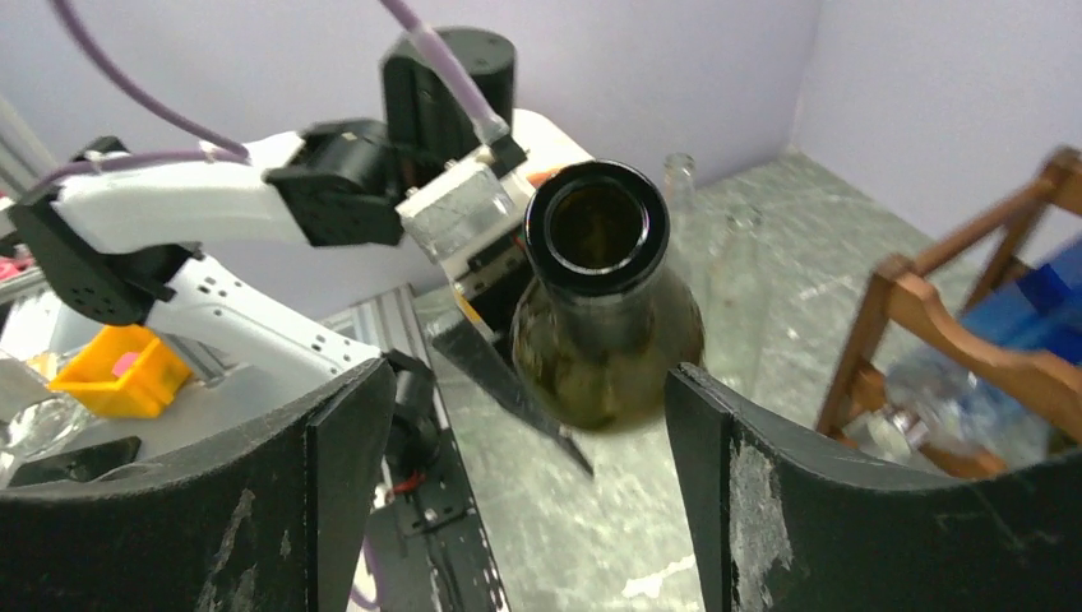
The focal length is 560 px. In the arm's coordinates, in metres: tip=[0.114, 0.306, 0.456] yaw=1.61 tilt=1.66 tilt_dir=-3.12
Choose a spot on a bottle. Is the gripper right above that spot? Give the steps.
Bottle: at (606, 328)
Going straight down, the gripper lands: below the image
Gap right in the image ~ 0.022 m
Gap up in the image ~ 0.003 m
Image right, in the arm's axes = (cos(yaw), sin(yaw)) = (cos(1.61), sin(1.61)) = (-0.039, 0.999)
Image up, in the arm's axes = (-sin(yaw), cos(yaw)) = (-0.999, -0.039)
Move = gap right * image right + gap up * image up = 0.022 * (-0.039, 0.999) + 0.003 * (-0.999, -0.039) = (-0.004, 0.022) m
Goal = tip + move = (0.114, 0.306) + (-0.004, 0.022) = (0.110, 0.328) m
Distance to move = sqrt((-0.004)**2 + 0.022**2) = 0.022 m
Lined up (within 0.02 m)? 0.022 >= 0.02, so no
